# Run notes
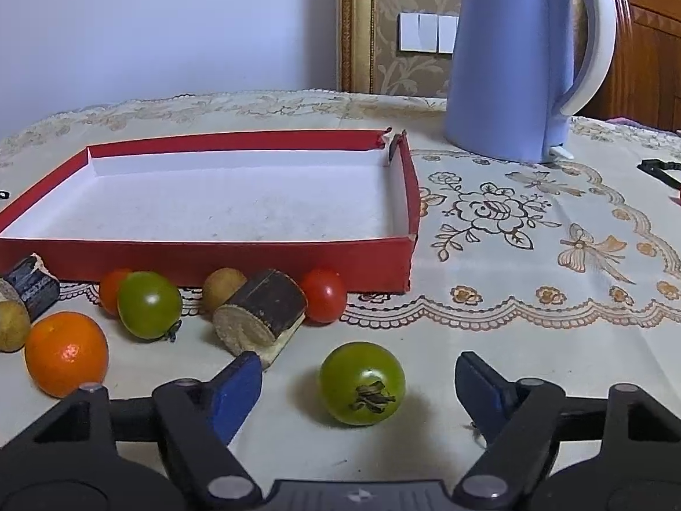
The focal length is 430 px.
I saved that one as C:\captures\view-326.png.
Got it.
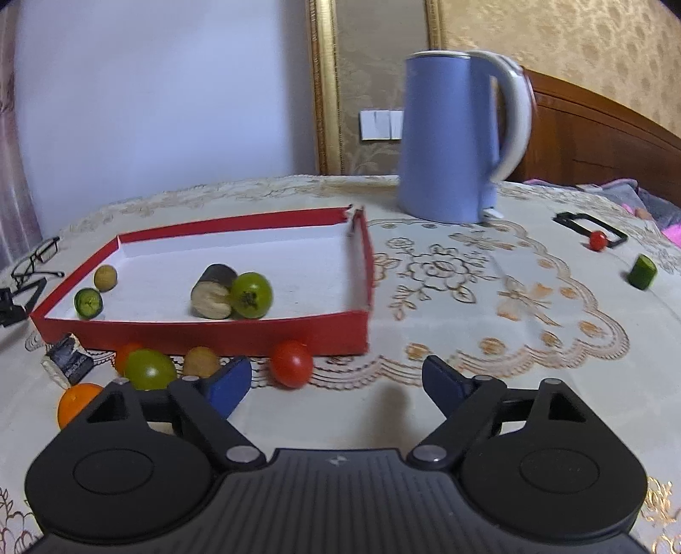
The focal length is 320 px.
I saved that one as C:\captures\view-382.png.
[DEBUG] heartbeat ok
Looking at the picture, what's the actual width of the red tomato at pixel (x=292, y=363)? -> The estimated width of the red tomato at pixel (x=292, y=363) is 2.5 centimeters.
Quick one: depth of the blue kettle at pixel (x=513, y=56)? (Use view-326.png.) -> The blue kettle at pixel (x=513, y=56) sits 37.3 centimeters from the camera.
